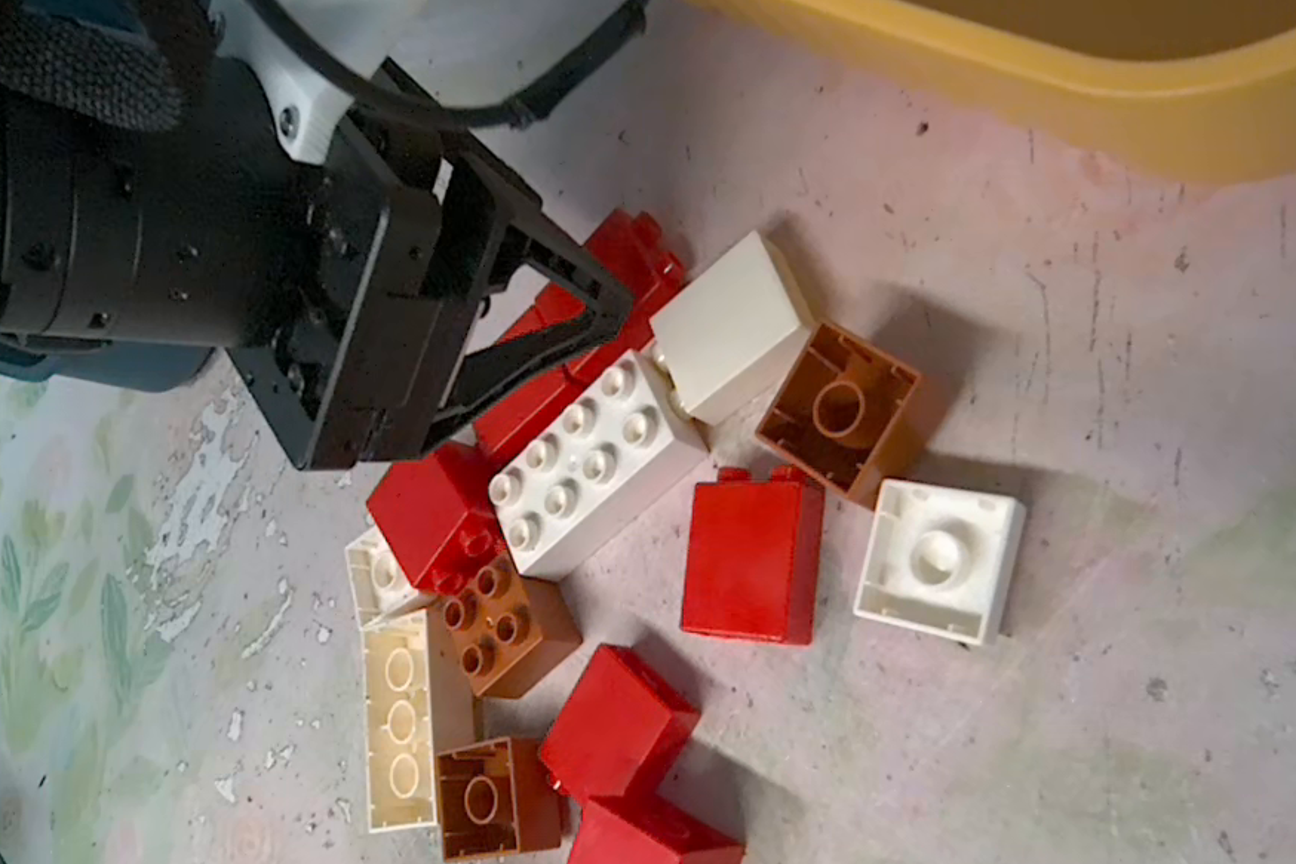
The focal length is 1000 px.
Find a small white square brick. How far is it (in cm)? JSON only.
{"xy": [942, 538], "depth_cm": 23.5}
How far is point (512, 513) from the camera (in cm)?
31.0
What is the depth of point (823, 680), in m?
0.26
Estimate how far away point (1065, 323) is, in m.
0.23
